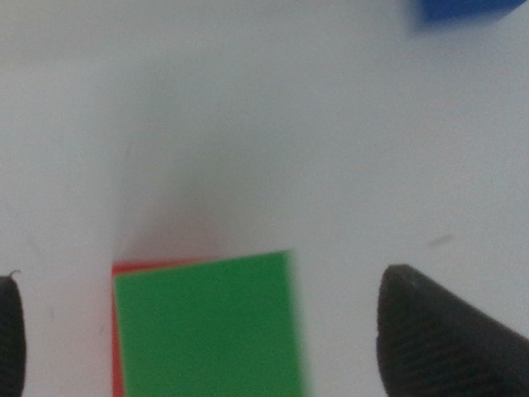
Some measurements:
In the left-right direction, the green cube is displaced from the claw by 3 mm to the right.
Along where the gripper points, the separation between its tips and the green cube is 36 mm.
